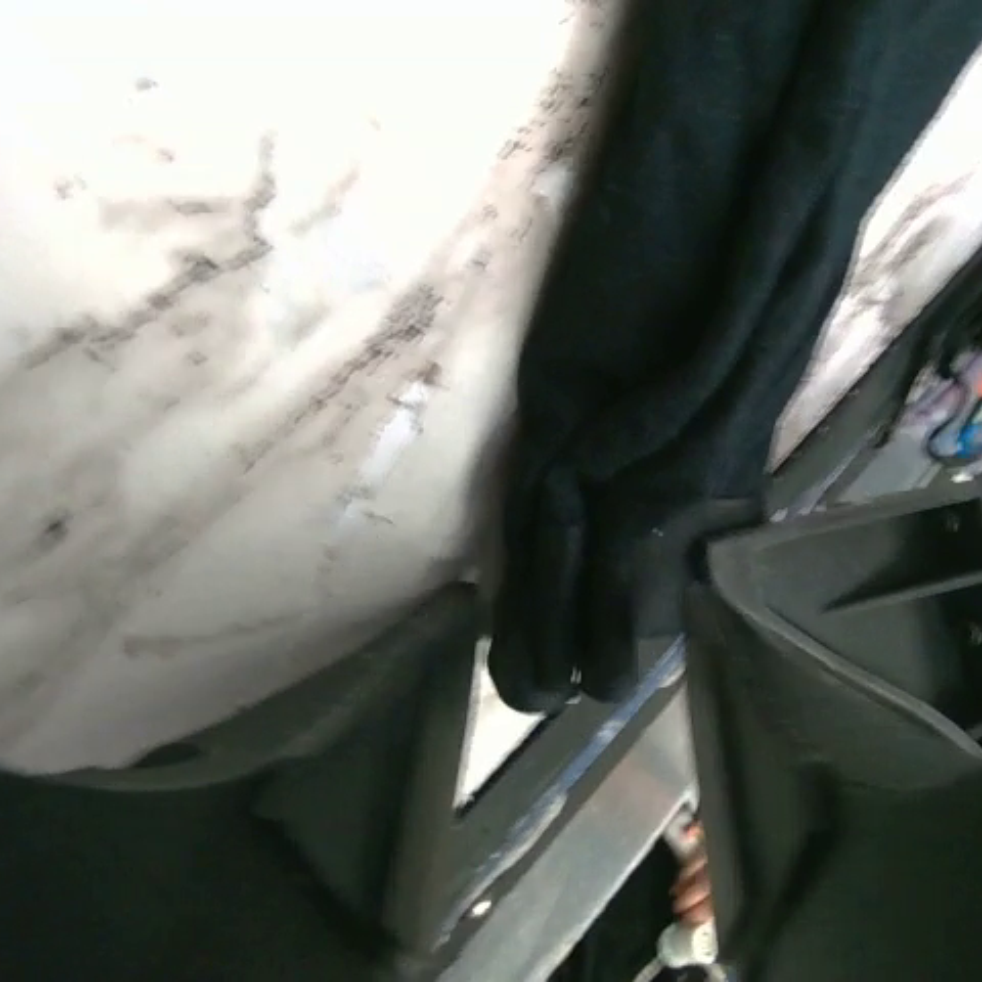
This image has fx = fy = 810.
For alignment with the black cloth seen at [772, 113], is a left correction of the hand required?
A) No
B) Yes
A) No

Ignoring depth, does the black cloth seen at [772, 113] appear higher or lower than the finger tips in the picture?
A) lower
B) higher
B) higher

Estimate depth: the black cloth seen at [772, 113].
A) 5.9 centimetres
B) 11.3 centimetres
B) 11.3 centimetres

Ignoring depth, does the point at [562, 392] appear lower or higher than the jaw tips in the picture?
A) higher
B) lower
A) higher

